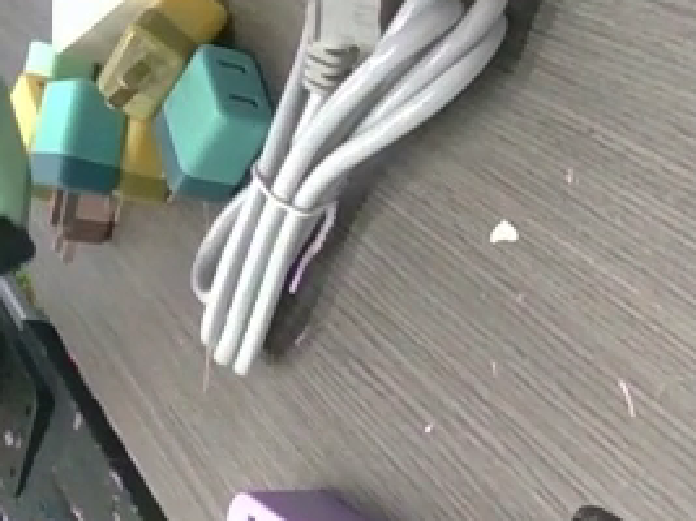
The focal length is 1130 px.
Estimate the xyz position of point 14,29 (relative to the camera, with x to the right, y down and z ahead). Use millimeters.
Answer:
(-207, -141, 706)

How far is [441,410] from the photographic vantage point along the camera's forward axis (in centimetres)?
33.4

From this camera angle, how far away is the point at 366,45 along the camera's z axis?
0.322m

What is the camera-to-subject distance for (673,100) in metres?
0.278

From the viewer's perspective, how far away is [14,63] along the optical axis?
2.299ft

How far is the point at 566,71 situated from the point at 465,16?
31 mm

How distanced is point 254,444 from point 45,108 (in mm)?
178

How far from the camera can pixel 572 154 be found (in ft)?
0.993

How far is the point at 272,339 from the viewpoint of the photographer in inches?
16.42

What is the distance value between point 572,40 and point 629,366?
0.292 ft

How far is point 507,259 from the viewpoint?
1.047 feet

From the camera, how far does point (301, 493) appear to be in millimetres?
369

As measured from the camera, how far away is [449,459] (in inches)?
12.92

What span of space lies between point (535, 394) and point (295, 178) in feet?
0.330

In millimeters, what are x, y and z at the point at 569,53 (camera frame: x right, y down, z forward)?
(58, -54, 309)

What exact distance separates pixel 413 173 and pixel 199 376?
0.496ft

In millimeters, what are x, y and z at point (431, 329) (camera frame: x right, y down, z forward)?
(25, 21, 341)

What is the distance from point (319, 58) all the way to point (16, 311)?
36.5 centimetres
